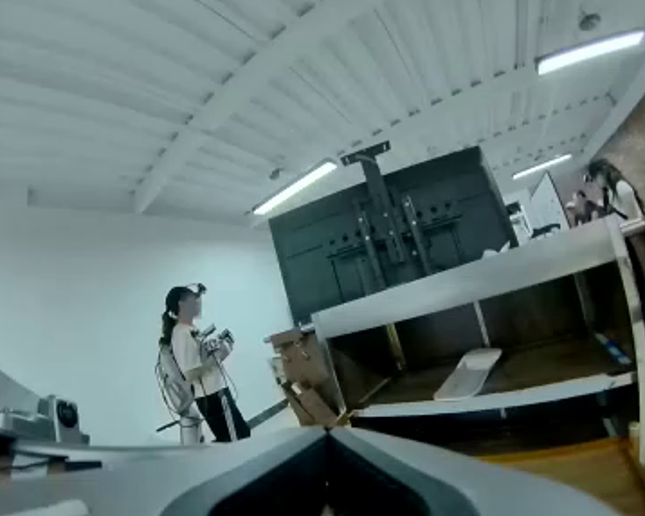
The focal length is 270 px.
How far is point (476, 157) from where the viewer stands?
4.102 feet

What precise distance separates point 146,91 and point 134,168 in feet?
2.955

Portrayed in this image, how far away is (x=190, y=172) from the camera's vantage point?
2634 mm

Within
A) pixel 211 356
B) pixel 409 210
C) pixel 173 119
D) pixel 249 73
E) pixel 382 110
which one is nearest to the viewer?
pixel 409 210

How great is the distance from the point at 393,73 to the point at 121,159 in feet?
8.287

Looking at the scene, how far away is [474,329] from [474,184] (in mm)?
734

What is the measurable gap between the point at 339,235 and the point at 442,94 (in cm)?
241.7

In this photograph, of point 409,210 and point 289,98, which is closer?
point 409,210

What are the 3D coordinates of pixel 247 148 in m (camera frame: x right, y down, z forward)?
(-0.748, -1.103, 2.647)

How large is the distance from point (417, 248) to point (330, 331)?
0.628 m

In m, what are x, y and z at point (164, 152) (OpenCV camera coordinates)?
(-1.440, -0.992, 2.282)

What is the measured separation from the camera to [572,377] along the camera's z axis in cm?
41.7

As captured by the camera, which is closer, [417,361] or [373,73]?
[417,361]

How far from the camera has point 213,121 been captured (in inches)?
75.24

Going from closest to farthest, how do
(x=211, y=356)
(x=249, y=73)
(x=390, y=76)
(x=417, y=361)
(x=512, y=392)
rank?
(x=512, y=392) < (x=417, y=361) < (x=211, y=356) < (x=249, y=73) < (x=390, y=76)

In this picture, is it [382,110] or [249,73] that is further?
[382,110]

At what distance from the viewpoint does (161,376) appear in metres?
1.431

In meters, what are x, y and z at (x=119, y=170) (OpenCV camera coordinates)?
(-1.889, -0.858, 2.216)

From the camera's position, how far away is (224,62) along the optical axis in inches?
66.54

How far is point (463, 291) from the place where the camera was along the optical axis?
518 mm

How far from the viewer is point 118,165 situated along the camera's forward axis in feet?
7.052

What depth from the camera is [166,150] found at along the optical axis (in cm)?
226.0

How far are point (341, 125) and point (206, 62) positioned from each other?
1485 millimetres
